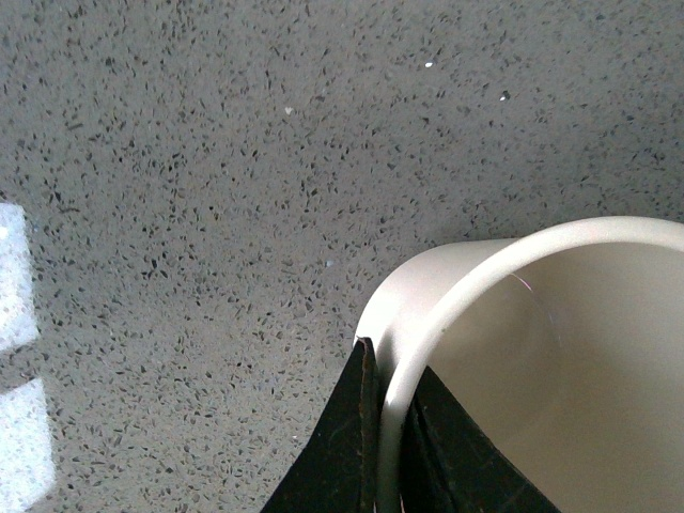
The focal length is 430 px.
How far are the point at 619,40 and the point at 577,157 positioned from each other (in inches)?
1.98

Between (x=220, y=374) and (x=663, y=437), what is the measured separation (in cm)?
14.1

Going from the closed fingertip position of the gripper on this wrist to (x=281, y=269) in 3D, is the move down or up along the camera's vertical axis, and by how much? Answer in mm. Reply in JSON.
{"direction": "up", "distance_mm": 19}

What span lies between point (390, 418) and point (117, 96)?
151mm

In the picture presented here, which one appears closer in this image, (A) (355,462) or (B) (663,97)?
(A) (355,462)

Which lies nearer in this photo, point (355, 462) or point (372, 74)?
point (355, 462)

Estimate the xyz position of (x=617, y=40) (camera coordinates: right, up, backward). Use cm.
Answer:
(11.1, 8.9, -16.9)

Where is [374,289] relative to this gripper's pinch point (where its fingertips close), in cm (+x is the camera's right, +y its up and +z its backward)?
(0.4, 1.1, -6.2)

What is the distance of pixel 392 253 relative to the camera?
0.164m

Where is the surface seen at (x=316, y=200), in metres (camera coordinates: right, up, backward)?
(-0.009, 0.024, -0.161)

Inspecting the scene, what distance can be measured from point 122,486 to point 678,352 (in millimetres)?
187

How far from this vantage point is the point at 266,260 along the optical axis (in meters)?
0.161

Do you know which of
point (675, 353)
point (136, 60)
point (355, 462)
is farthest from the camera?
point (136, 60)

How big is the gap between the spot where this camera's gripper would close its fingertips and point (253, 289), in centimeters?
7.3

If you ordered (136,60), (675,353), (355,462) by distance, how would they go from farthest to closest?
(136,60)
(675,353)
(355,462)

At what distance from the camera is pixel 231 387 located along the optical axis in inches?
6.31

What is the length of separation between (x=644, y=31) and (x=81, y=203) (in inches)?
9.03

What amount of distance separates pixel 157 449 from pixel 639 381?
16.5 centimetres

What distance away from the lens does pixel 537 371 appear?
6.39 inches

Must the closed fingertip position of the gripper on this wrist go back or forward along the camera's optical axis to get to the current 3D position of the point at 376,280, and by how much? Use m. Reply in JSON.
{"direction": "forward", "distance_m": 0.062}

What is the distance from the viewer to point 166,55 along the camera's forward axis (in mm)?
157

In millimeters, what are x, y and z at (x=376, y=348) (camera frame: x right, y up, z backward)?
(8, -20, -99)

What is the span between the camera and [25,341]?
0.155m

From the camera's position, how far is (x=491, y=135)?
0.544ft

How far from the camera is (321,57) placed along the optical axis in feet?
0.528

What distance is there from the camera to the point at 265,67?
15.9 cm

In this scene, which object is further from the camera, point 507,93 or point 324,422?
point 507,93
